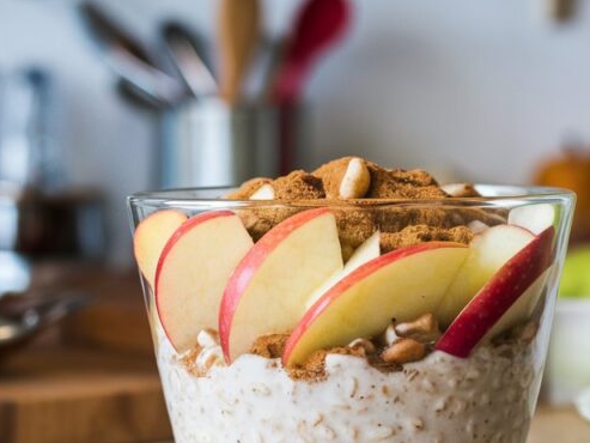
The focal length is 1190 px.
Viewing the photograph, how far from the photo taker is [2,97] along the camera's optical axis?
169 centimetres

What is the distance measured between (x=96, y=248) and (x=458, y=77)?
679 mm

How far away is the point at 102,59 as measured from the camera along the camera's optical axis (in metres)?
1.72

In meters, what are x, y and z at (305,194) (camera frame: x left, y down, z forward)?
(0.00, -0.01, 0.48)

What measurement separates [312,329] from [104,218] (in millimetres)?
1328

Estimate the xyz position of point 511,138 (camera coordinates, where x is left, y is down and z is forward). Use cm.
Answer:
(-36, -14, 199)

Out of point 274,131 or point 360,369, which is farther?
point 274,131

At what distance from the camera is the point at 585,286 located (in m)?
0.85

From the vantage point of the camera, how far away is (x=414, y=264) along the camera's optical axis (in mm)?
429

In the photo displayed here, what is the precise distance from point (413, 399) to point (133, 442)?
39 cm

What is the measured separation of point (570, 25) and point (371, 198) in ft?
5.37

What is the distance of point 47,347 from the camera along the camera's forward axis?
1.10 meters

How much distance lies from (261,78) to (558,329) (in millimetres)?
1059

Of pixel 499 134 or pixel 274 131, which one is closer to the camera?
pixel 274 131

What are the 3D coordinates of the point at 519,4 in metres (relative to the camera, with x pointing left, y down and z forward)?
(-0.37, -0.36, 1.98)

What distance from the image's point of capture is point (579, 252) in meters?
0.77

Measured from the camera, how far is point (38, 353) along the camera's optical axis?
104 cm

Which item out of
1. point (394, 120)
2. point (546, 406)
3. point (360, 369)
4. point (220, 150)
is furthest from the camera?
point (394, 120)

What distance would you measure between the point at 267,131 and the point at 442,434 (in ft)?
3.80

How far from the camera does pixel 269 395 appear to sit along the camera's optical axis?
1.50 feet

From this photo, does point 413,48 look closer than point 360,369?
No

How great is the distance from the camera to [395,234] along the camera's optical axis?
1.46ft

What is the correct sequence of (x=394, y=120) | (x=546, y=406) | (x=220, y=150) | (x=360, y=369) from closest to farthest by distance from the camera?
(x=360, y=369), (x=546, y=406), (x=220, y=150), (x=394, y=120)
